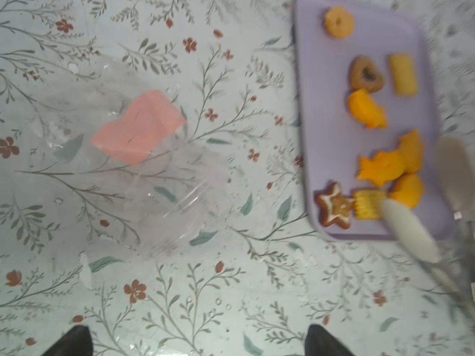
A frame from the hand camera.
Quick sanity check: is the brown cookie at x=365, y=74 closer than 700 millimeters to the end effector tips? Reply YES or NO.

YES

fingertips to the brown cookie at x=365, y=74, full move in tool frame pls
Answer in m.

It's 0.211 meters to the right, 0.082 meters up and 0.288 meters forward.

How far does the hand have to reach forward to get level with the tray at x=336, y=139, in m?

That'd be 0.231 meters.

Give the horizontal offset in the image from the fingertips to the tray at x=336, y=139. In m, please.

It's 0.162 meters to the right.

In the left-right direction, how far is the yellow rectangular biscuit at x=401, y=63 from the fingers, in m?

0.272 meters to the right.

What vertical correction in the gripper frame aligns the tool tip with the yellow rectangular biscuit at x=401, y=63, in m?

Go 0.094 meters up.

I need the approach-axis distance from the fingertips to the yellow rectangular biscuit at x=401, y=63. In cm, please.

31.2 centimeters along the approach axis.

